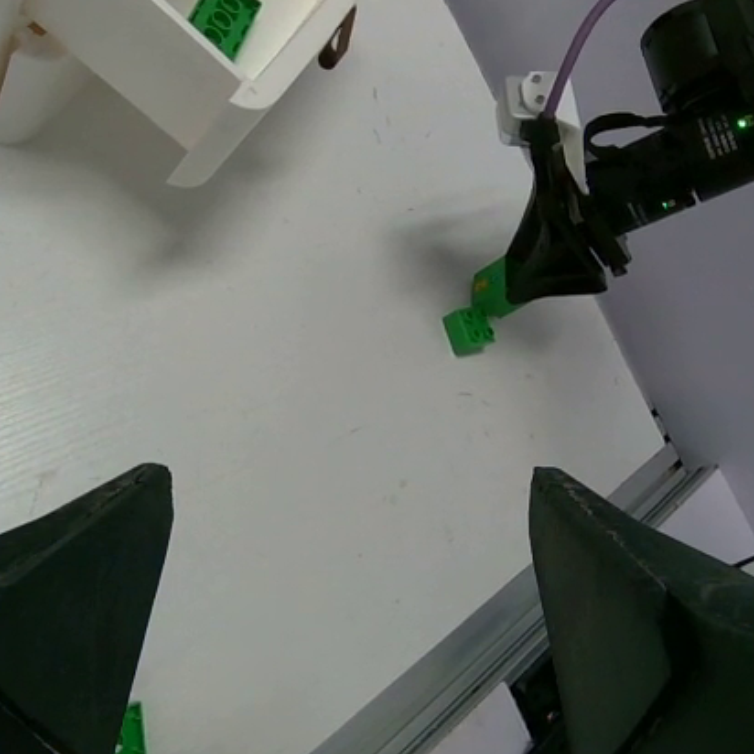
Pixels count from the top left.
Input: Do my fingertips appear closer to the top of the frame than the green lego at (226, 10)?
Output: no
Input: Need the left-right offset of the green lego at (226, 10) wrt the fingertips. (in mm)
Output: 82 to the left
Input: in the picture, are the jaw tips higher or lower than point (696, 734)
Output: higher
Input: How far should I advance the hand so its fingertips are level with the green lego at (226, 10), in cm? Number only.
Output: 35.4
